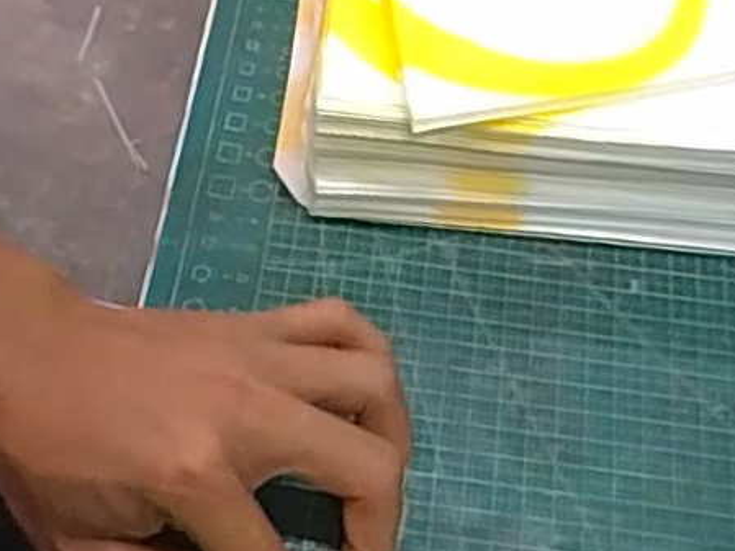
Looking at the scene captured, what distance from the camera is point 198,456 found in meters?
0.268

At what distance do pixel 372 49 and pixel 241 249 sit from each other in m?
0.089

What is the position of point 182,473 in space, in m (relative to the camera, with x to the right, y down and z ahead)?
(-0.050, 0.054, 0.268)

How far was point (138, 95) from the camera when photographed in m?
1.284

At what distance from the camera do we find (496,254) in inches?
15.12

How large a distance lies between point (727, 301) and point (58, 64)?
3.659 feet

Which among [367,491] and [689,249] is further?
[689,249]

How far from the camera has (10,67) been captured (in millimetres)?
1308

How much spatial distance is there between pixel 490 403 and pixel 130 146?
975mm

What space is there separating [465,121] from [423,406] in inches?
3.93

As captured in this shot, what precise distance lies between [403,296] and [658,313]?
9.4 cm

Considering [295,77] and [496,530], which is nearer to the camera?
[496,530]

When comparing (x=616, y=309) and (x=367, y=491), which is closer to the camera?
(x=367, y=491)

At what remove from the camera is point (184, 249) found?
380 mm

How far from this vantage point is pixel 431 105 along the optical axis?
343 millimetres

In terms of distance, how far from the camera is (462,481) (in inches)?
13.45

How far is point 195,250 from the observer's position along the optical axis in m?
0.380

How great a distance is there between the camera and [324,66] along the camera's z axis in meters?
0.342

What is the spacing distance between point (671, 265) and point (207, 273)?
0.176 meters

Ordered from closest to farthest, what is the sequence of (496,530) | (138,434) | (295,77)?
(138,434) < (496,530) < (295,77)

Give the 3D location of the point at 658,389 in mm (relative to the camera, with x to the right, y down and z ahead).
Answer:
(104, 41, 362)

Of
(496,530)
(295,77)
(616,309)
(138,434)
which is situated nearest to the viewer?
(138,434)

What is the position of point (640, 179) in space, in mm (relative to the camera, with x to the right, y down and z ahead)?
(96, -34, 361)
